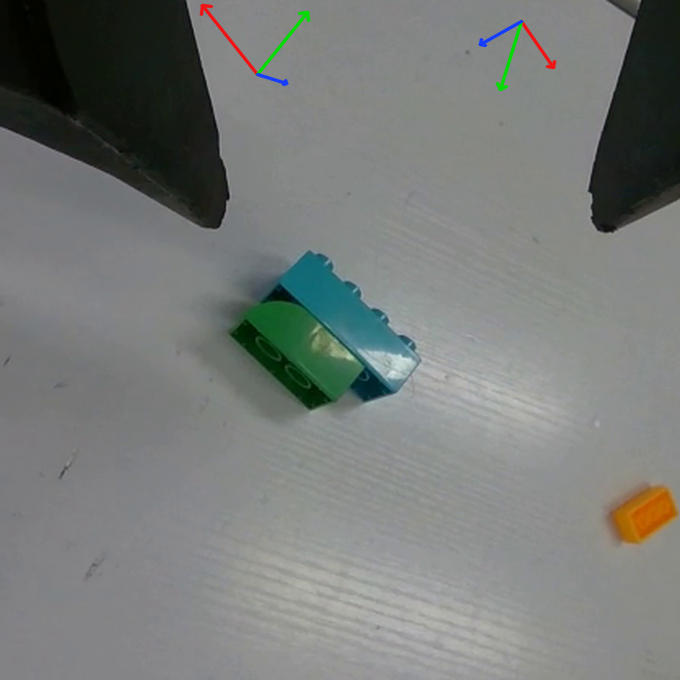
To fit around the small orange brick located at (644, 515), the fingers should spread 2.0 cm.
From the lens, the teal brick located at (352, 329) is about 25.0 cm away.
